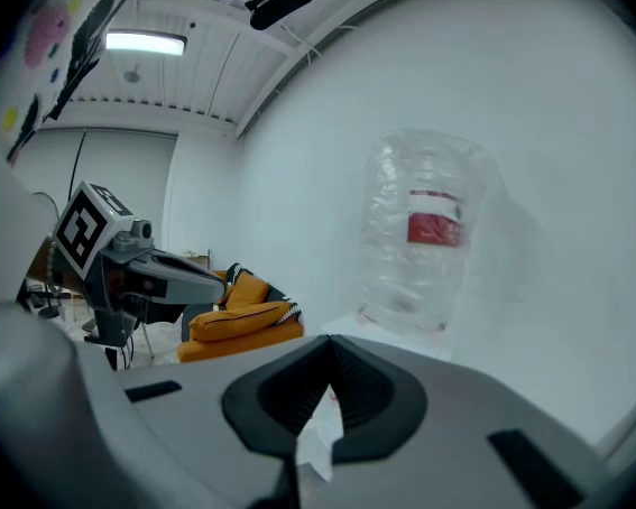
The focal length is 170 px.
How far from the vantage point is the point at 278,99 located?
1.51 m

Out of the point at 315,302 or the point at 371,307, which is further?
the point at 315,302

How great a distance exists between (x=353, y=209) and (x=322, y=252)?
27.5 centimetres

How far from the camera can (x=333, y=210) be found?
0.80 metres

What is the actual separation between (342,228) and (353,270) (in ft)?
0.65

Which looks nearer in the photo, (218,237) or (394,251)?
(394,251)

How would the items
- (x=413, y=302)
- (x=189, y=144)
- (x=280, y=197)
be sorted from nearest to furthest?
1. (x=413, y=302)
2. (x=280, y=197)
3. (x=189, y=144)

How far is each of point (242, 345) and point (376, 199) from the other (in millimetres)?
861

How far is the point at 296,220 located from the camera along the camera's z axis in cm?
105.6

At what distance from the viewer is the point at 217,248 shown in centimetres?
245.0

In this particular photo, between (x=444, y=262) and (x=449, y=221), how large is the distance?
0.08 m

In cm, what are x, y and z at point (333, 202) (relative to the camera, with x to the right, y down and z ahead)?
(7.5, -25.4, 80.2)

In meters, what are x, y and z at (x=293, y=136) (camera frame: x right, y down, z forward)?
(-0.201, -0.910, 1.155)

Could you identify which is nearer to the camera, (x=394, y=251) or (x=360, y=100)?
(x=394, y=251)

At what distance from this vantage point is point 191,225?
86.58 inches

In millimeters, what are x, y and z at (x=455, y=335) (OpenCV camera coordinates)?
(403, 243, 383)

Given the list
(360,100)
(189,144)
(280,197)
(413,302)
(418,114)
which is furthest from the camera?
(189,144)

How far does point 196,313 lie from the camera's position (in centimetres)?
124.0

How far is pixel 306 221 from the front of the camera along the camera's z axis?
3.175 ft

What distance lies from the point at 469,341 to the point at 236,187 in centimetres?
315.4

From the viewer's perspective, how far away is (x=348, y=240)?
725 millimetres

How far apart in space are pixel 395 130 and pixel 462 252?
29.8 centimetres

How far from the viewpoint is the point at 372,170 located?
14.27 inches
